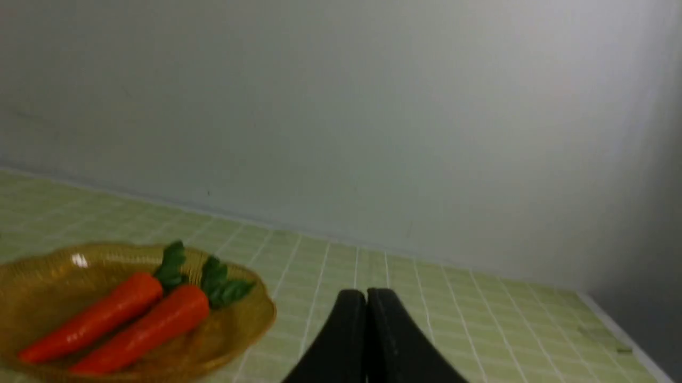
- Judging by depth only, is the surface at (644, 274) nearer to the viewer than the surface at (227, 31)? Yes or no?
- No.
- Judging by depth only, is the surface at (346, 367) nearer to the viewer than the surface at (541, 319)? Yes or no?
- Yes.
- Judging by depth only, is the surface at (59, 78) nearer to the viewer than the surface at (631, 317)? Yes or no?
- Yes.
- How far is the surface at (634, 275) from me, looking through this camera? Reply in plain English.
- From the viewpoint of this photo, the surface at (634, 275) is 836 millimetres away.
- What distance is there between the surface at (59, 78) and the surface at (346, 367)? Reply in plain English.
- The distance of the surface at (59, 78) from the surface at (346, 367) is about 830 millimetres.
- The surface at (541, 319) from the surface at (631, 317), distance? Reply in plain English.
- The surface at (541, 319) and the surface at (631, 317) are 274 millimetres apart.
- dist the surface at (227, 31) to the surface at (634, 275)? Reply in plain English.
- Taking depth into account, the surface at (227, 31) and the surface at (634, 275) are 779 millimetres apart.
